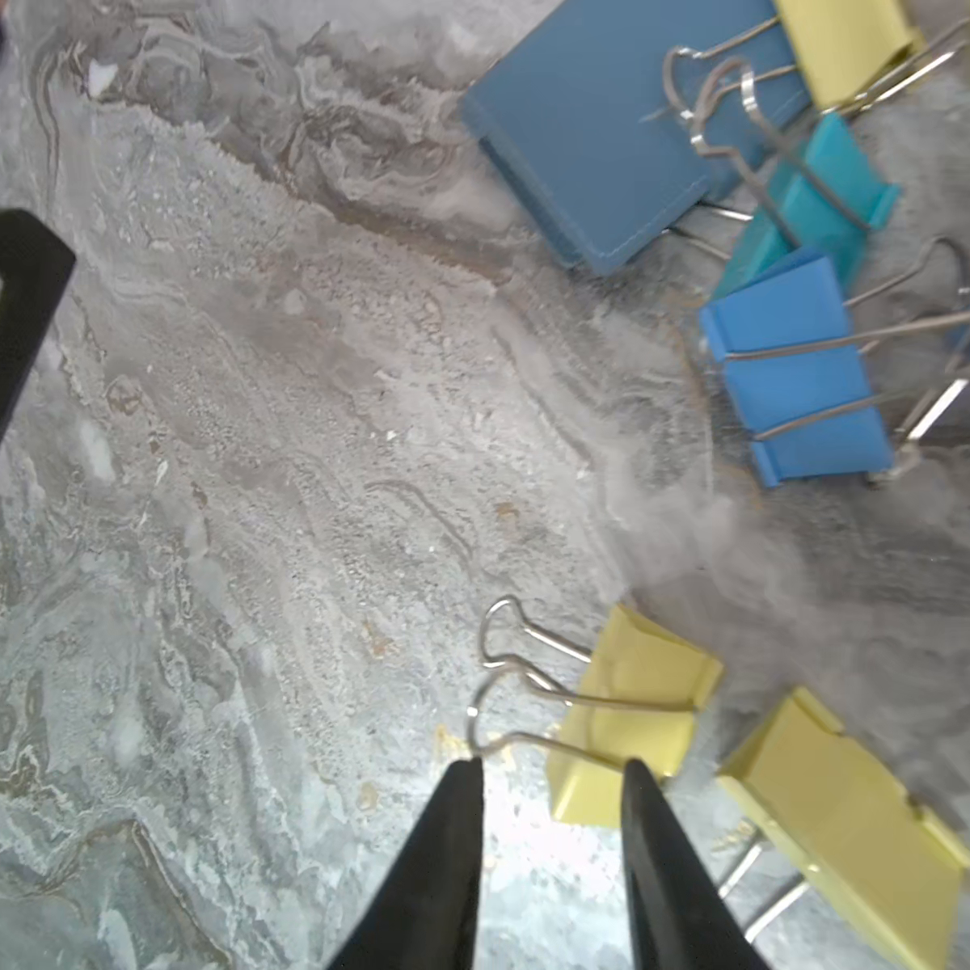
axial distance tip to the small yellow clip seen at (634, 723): 0.04 metres
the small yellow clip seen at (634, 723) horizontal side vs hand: right
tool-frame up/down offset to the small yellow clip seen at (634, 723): down 0.03 metres
